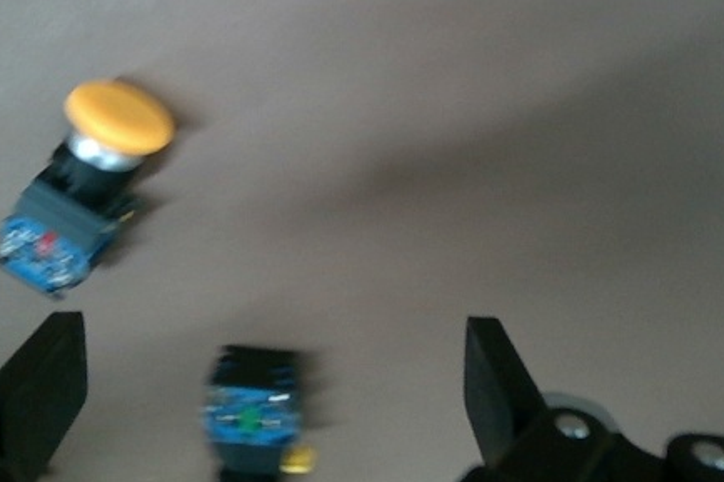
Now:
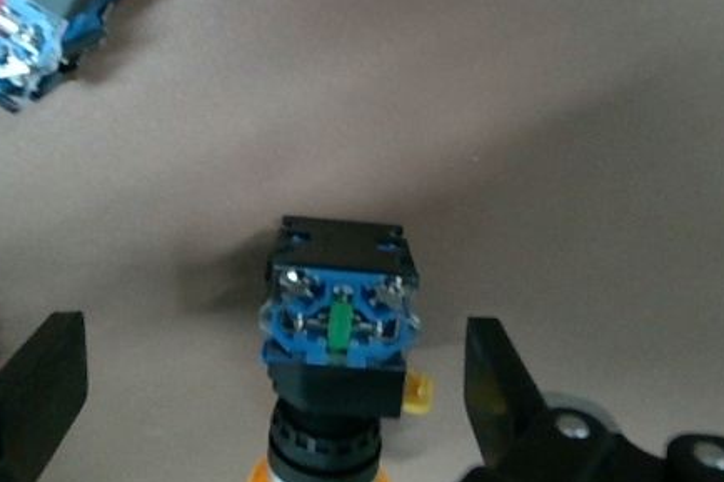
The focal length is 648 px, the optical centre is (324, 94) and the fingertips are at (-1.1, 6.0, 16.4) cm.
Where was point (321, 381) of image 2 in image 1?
[241, 453]
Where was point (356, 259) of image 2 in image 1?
[256, 380]
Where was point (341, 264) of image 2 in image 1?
[246, 384]
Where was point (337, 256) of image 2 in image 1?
[246, 377]
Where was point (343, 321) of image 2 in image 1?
[251, 417]
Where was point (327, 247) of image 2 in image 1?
[243, 370]
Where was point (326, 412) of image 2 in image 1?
[247, 472]
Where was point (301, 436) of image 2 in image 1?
out of view
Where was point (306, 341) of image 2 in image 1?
[230, 429]
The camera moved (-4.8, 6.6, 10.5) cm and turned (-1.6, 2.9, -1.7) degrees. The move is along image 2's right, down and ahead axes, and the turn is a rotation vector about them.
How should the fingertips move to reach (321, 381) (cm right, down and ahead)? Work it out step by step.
Match in image 1: (241, 453)
Lens distortion: small
Corrected for the turn = (241, 453) rotated by (1.6, -2.9, 1.7) degrees = (199, 429)
Shift in x = 199 − 321 = -122 px
Pixels from centre = 199 − 324 = -125 px
Depth = (focal length × move right − pixels from centre × move ahead) ÷ shift = (648 × (-4.8) − (-125) × 10.5) ÷ (-122) = (-3110.4 − (-1312.5)) ÷ (-122) = -1797.9 ÷ (-122) = 14.7 cm
Right of the camera = (x − centre x) × depth ÷ focal length = (321 − 324) × 14.7 ÷ 648 = -0.1 cm
Down from the camera = (y − centre y) × depth ÷ focal length = (381 − 94) × 14.7 ÷ 648 = 6.5 cm
Offset = (right, down, depth) − fingertips = (-0.1, 6.5, 14.7) − (-1.1, 6.0, 16.4) = (1.0, 0.5, -1.7) cm
Between the fingers? yes
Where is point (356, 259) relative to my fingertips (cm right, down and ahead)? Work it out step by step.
Match in image 1: (256, 380)
Lens distortion: small
Corrected for the turn = (256, 380) rotated by (1.6, -2.9, 1.7) degrees = (215, 358)
Shift in x = 215 − 356 = -141 px
Pixels from centre = 215 − 324 = -109 px
Depth = (focal length × move right − pixels from centre × move ahead) ÷ shift = (648 × (-4.8) − (-109) × 10.5) ÷ (-141) = (-3110.4 − (-1144.5)) ÷ (-141) = -1965.9 ÷ (-141) = 13.9 cm
Right of the camera = (x − centre x) × depth ÷ focal length = (356 − 324) × 13.9 ÷ 648 = 0.7 cm
Down from the camera = (y − centre y) × depth ÷ focal length = (259 − 94) × 13.9 ÷ 648 = 3.5 cm
Offset = (right, down, depth) − fingertips = (0.7, 3.5, 13.9) − (-1.1, 6.0, 16.4) = (1.8, -2.5, -2.5) cm
Between the fingers? no
